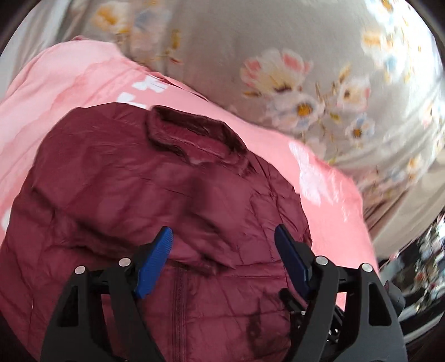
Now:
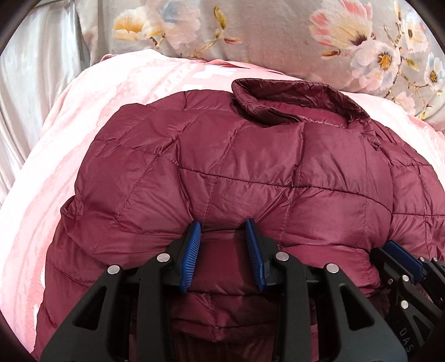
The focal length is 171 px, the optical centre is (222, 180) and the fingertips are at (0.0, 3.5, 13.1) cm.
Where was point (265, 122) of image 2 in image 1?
[160, 144]
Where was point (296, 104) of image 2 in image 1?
[194, 131]
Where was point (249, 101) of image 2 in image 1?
[154, 127]
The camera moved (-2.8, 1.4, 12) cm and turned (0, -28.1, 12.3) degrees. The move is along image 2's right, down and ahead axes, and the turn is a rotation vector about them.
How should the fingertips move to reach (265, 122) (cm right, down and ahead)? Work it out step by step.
Match in image 1: (160, 144)
Lens distortion: small
Without the rotation = (160, 144) rotated by (0, 28.1, -12.3) degrees = (240, 151)
Shift in y = 151 - 122 = 29 px
Pixels from centre = 151 - 180 = -29 px
Depth = (focal length × move down - pixels from centre × move ahead) / shift = (171 × 1.4 - (-29) × 12) / 29 = (239.4 - (-348)) / 29 = 587.4 / 29 = 20.3 cm
Right of the camera ≈ 5.4 cm
Down from the camera ≈ -7.4 cm
From the fingertips = (right, down, depth) - fingertips = (5.4, -7.4, 20.3) - (0.0, 3.5, 13.1) = (5.4, -10.9, 7.2) cm
Between the fingers? no
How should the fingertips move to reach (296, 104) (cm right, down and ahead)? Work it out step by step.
Match in image 1: (194, 131)
Lens distortion: too large to triangulate
Depth ≈ 25.2 cm
Right of the camera ≈ 12.6 cm
Down from the camera ≈ -13.1 cm
From the fingertips = (right, down, depth) - fingertips = (12.6, -13.1, 25.2) - (0.0, 3.5, 13.1) = (12.6, -16.6, 12.1) cm
Between the fingers? no
